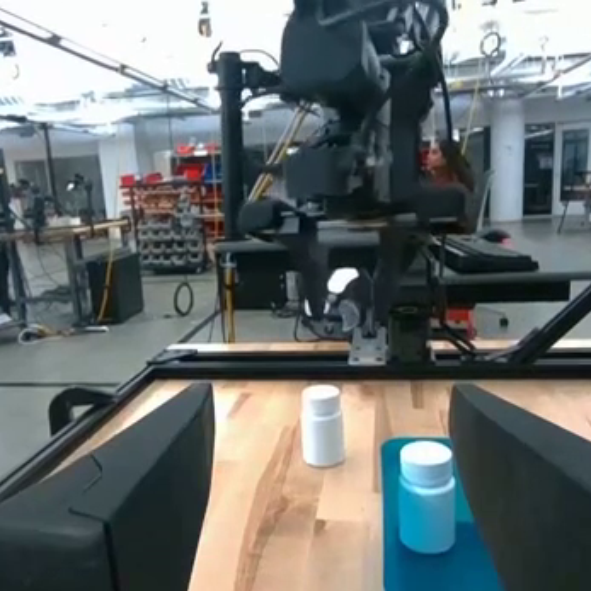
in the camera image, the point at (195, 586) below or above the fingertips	below
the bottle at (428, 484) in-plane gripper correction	86 mm to the right and 181 mm down
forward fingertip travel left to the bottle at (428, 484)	214 mm
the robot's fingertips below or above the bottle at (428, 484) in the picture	above
